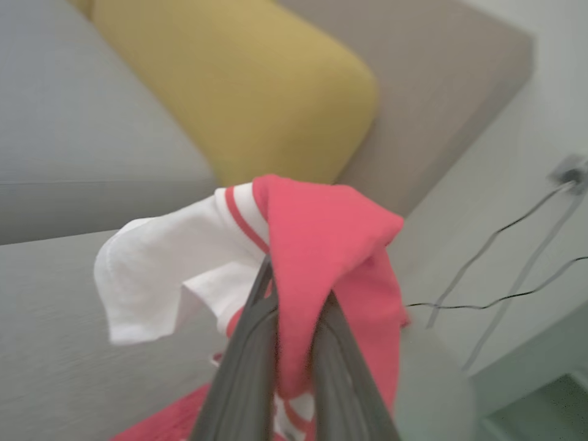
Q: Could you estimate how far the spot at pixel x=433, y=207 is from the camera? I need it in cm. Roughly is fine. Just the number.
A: 96
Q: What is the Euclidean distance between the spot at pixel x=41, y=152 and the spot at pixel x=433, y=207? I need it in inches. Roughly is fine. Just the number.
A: 38
